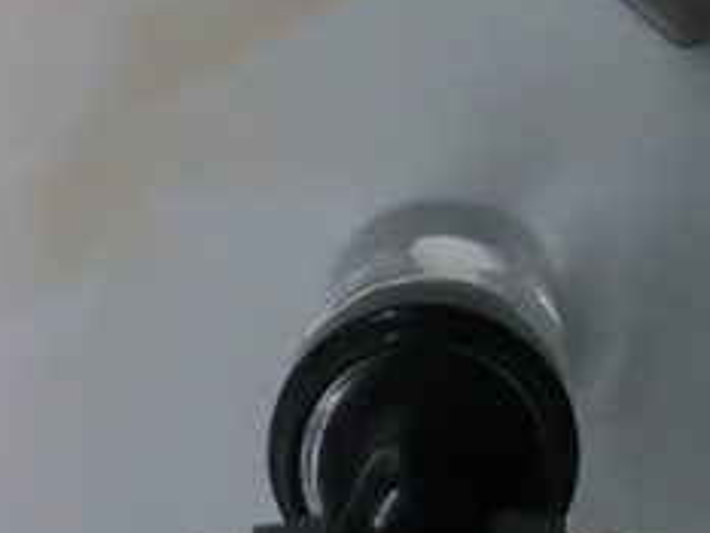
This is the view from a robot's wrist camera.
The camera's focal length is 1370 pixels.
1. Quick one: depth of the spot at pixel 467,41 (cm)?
It's about 37.6 cm away.
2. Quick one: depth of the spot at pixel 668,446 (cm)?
It's about 39.7 cm away.
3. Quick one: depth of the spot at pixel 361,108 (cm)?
It's about 38.3 cm away.
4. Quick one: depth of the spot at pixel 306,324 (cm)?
It's about 40.0 cm away.
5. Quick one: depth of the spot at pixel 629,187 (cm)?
It's about 38.1 cm away.
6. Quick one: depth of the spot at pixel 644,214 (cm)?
It's about 38.2 cm away.
